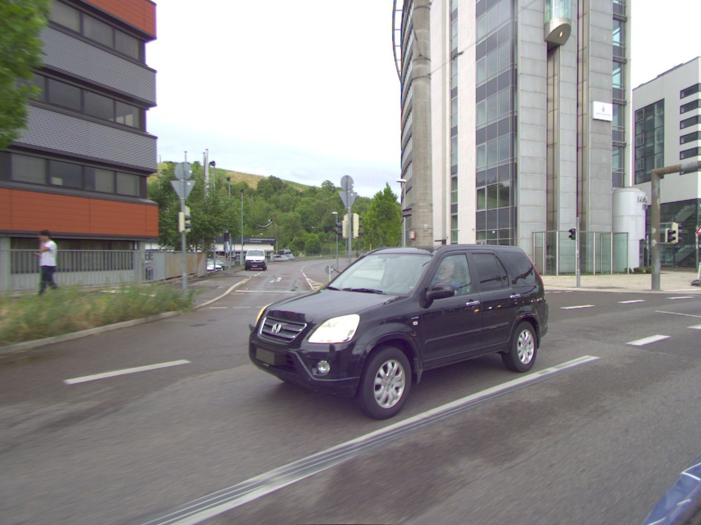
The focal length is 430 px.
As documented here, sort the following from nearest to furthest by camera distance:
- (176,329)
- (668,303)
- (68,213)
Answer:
(176,329), (668,303), (68,213)

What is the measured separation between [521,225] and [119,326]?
28.4 metres

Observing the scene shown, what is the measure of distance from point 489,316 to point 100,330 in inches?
296

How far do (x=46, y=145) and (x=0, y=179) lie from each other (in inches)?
101

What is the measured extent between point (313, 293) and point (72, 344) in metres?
5.01

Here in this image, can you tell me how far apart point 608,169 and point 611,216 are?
362 cm

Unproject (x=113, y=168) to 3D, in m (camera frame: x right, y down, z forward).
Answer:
(-13.43, -5.16, 24.49)

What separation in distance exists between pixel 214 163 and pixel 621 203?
1372 inches

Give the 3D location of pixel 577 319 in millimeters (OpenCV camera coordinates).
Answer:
(5367, 1301, 10335)

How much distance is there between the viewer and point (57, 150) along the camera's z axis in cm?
2153

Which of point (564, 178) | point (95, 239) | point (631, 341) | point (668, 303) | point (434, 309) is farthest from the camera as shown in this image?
point (564, 178)

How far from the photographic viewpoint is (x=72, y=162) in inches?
883

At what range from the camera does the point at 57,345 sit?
7461 mm

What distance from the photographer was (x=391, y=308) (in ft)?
14.1

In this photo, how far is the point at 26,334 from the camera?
7437 millimetres

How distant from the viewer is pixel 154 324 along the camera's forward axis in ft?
31.4

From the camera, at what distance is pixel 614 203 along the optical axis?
120 feet

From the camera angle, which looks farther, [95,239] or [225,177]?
[225,177]

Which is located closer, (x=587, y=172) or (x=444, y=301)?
(x=444, y=301)

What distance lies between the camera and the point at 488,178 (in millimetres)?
35576

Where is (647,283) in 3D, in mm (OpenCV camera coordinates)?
(15277, 1037, 22520)

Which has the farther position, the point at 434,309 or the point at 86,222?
the point at 86,222

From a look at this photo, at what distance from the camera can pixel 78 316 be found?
28.2 feet
